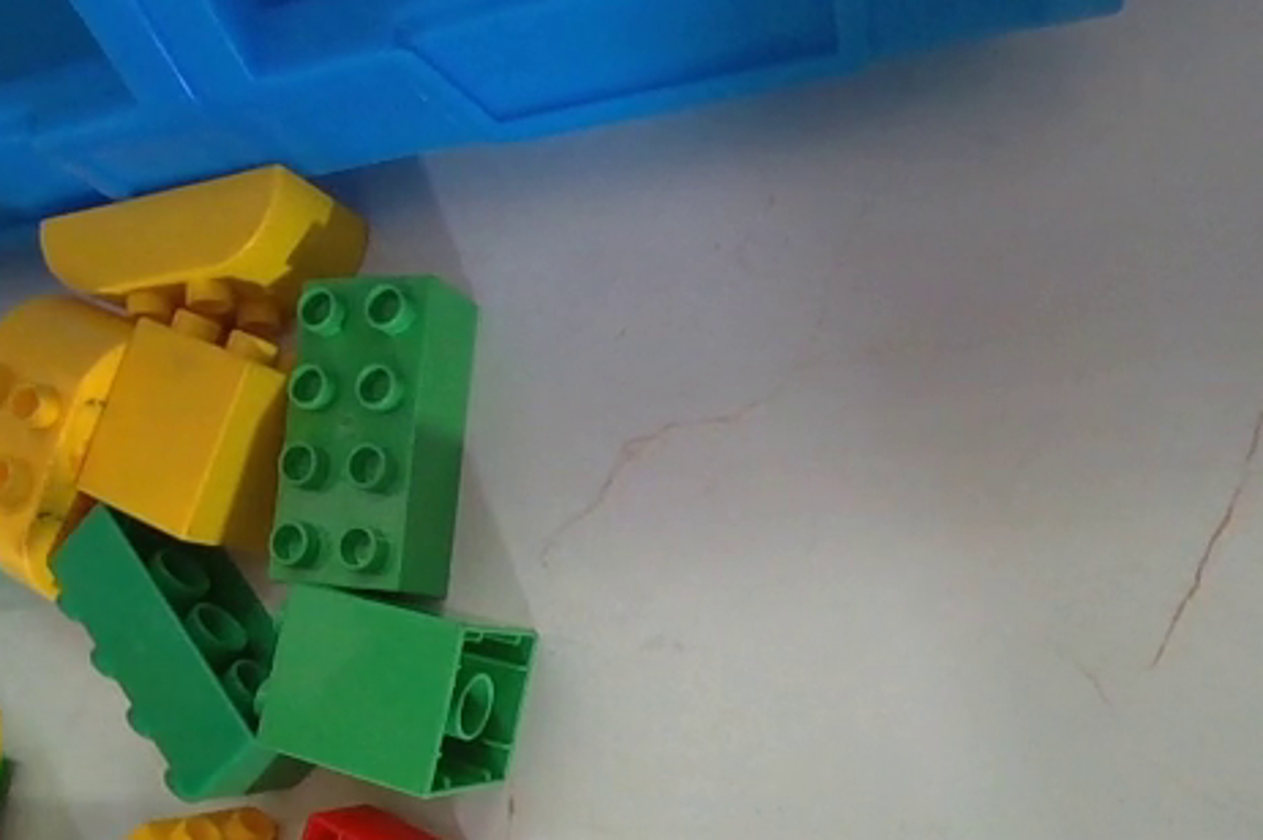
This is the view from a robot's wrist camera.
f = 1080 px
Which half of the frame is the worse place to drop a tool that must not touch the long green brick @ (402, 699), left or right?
left
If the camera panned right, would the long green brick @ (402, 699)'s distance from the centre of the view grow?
yes
